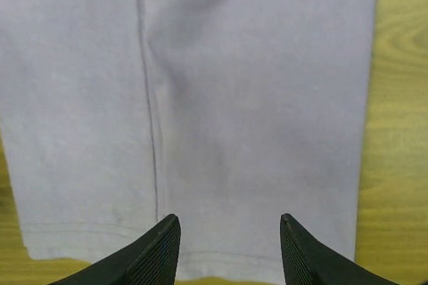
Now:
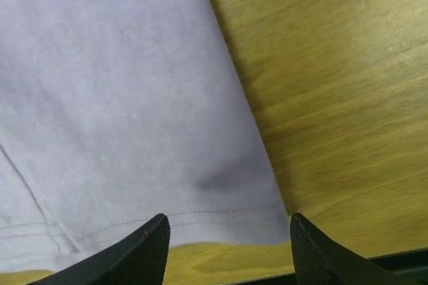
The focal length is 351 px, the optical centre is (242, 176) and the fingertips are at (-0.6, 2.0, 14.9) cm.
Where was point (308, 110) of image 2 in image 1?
[392, 219]
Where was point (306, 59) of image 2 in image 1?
[404, 188]
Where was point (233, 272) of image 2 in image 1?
out of view
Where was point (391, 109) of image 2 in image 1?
out of view
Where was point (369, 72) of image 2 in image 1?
out of view
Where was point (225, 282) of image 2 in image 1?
out of view
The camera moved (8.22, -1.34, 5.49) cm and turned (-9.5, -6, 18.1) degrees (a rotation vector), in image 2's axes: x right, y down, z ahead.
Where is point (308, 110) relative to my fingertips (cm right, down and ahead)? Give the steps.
Same point in image 1: (392, 219)
Lens distortion: small
Without the rotation = (392, 219) rotated by (9.5, 6, -18.1) degrees = (435, 105)
Parallax in x = 435 - 308 = 127 px
Pixels from centre = 435 - 242 = 193 px
Depth = (focal length * move right - pixels from centre * move ahead) / parallax = (351 * 8.22 - 193 * 5.49) / 127 = (2885.22 - 1059.57) / 127 = 1825.65 / 127 = 14.4 cm
Right of the camera = (x - centre x) * depth / focal length = (308 - 242) * 14.4 / 351 = 2.7 cm
Down from the camera = (y - centre y) * depth / focal length = (110 - 176) * 14.4 / 351 = -2.7 cm
From the fingertips = (right, down, depth) - fingertips = (2.7, -2.7, 14.4) - (-0.6, 2.0, 14.9) = (3.3, -4.7, -0.5) cm
Would the fingertips close on that exact spot? no
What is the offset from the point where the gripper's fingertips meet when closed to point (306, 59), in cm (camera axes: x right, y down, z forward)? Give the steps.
Same point in image 1: (404, 188)
Lens distortion: small
Without the rotation = (404, 188) rotated by (9.5, 6, -18.1) degrees = (440, 68)
Parallax in x = 440 - 306 = 134 px
Pixels from centre = 440 - 242 = 198 px
Depth = (focal length * move right - pixels from centre * move ahead) / parallax = (351 * 8.22 - 198 * 5.49) / 134 = (2885.22 - 1087.02) / 134 = 1798.2 / 134 = 13.4 cm
Right of the camera = (x - centre x) * depth / focal length = (306 - 242) * 13.4 / 351 = 2.4 cm
Down from the camera = (y - centre y) * depth / focal length = (59 - 176) * 13.4 / 351 = -4.5 cm
From the fingertips = (right, down, depth) - fingertips = (2.4, -4.5, 13.4) - (-0.6, 2.0, 14.9) = (3.0, -6.5, -1.5) cm
Would the fingertips close on that exact spot? no
